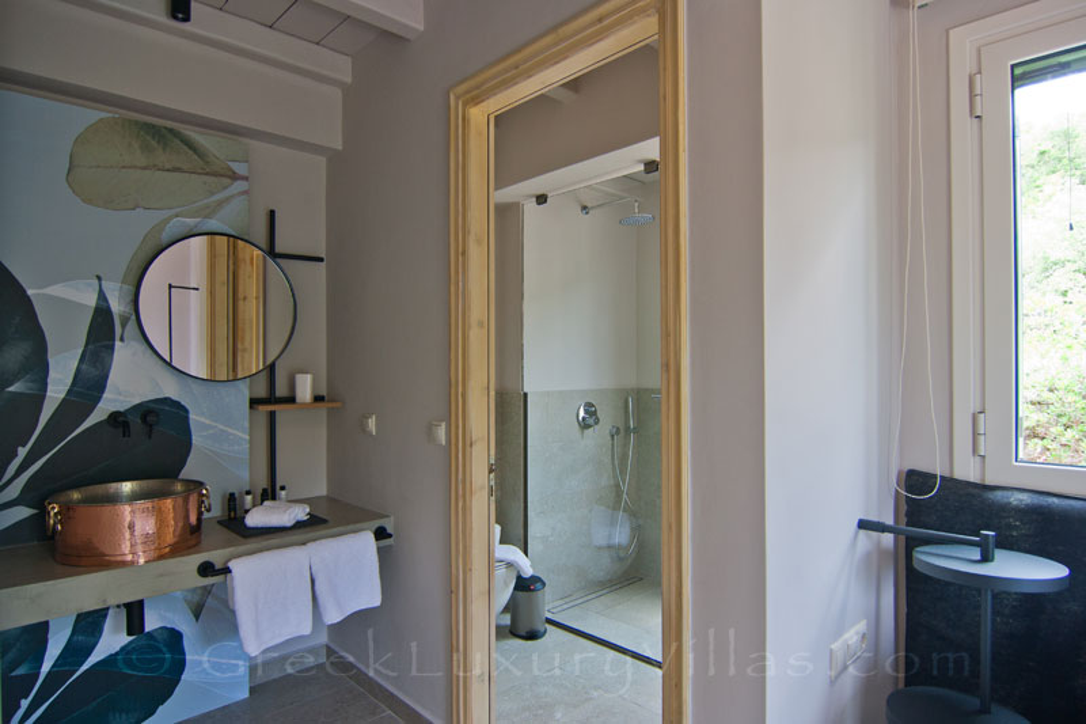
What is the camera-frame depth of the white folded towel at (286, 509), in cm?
232.1
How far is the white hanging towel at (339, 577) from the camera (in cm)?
216.6
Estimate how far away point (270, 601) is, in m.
1.996
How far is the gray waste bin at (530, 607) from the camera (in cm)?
301.8
